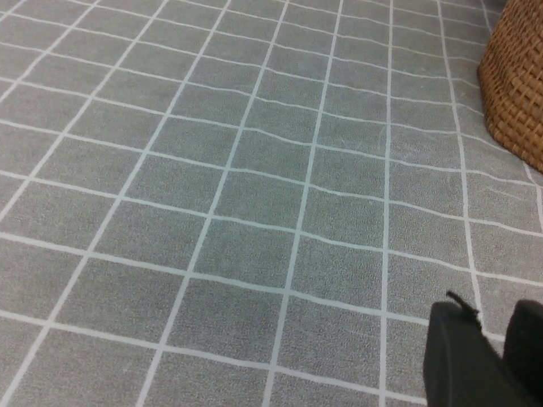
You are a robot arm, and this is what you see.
Say the depth of the spot at pixel column 25, row 333. [mm] A rough figure will do.
about 218 mm

depth from camera for the spot at pixel column 517, row 271
[mm] A rough figure will do.
about 277 mm

camera to the spot at pixel column 465, row 59 distance pls
[mm] A rough figure will do.
about 442 mm

